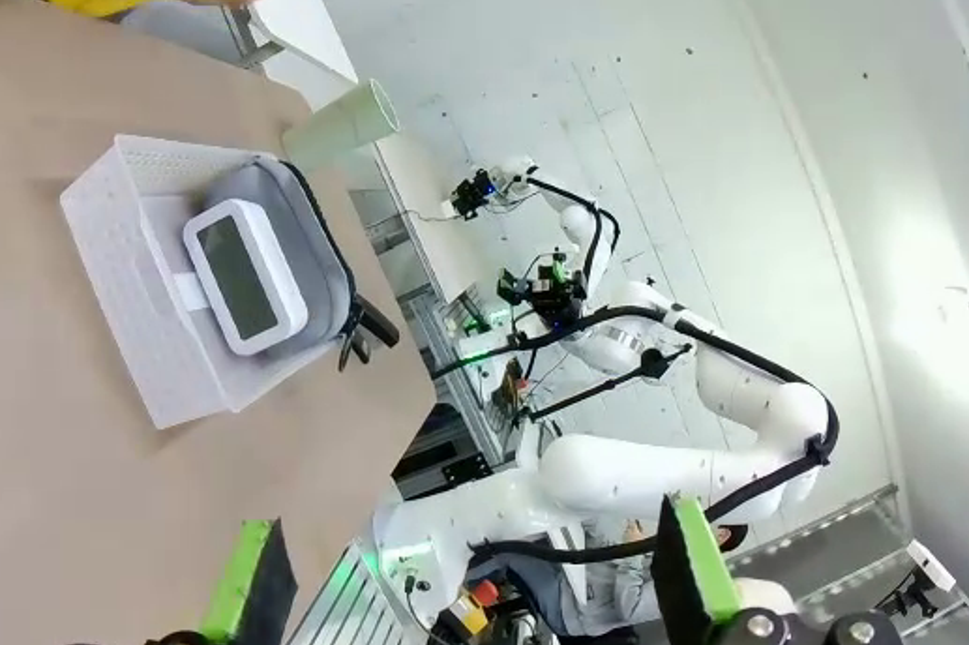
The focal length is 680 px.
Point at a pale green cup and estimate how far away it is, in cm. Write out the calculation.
Pixel: (358, 117)
Edge pixels: (326, 105), (349, 151)
Size in pixels = √((349 - 326)² + (151 - 105)²) = 51 px
Real size ≈ 7.5 cm
Depth = focal length × real size / size in pixels = 680 × 7.5 / 51 = 100.0 cm
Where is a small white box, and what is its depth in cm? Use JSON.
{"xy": [130, 205], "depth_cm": 43.7}
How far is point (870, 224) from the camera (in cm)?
273.5
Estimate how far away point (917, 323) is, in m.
2.626
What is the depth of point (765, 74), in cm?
303.8
